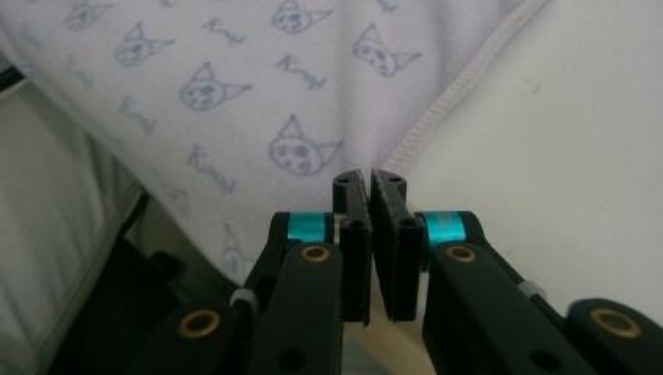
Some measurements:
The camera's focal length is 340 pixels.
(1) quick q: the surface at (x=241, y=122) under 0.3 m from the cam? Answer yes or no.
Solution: Yes
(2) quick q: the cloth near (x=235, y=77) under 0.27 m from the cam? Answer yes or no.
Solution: Yes
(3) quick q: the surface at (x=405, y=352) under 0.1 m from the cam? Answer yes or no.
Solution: Yes
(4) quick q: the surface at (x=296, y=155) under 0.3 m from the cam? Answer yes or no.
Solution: Yes
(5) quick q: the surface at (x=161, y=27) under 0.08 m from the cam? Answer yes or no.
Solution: No
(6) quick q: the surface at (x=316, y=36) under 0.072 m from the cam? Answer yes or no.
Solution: No
